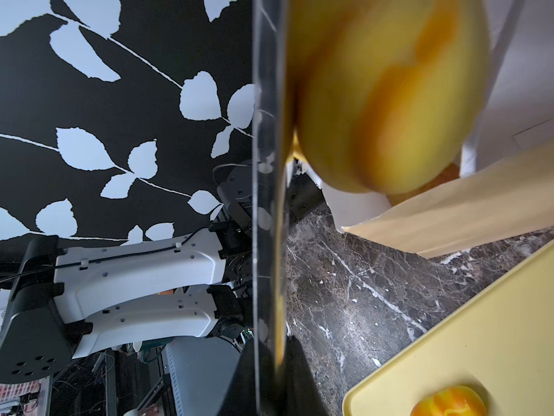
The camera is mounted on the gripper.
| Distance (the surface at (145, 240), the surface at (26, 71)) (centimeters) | 41.7 |
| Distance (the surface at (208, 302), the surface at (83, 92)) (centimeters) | 40.9 |
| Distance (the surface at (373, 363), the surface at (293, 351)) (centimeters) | 36.7 |
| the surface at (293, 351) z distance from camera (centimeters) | 8.0 |
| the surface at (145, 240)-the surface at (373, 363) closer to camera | surface at (373, 363) |
